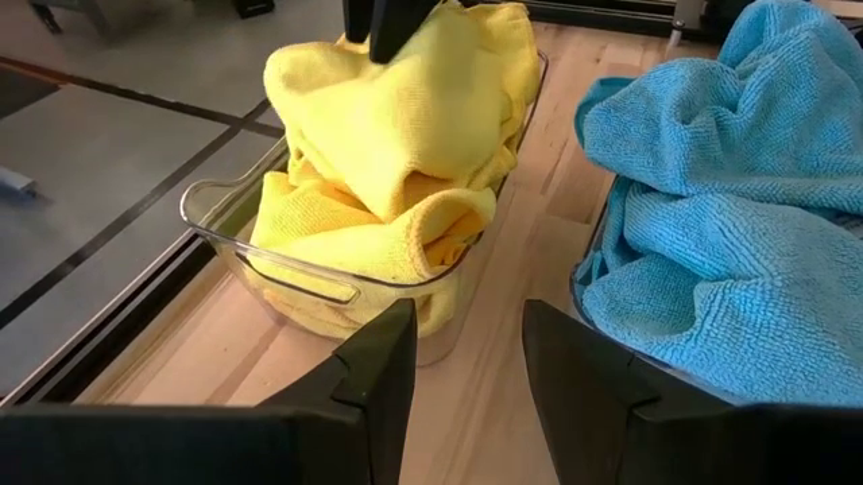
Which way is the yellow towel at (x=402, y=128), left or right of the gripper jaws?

Left!

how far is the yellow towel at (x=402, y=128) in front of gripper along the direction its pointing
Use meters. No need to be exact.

0.13 meters more.

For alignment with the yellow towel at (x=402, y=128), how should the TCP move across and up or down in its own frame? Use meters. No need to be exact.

It's 0.03 meters left and 0.04 meters up.

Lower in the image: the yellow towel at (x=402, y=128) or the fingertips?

In the image, the fingertips appear lower than the yellow towel at (x=402, y=128).

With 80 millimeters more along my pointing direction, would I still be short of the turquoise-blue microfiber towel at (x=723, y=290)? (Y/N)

N

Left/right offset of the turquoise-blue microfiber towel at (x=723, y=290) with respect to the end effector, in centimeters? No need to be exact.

Estimate: 10 centimeters right.

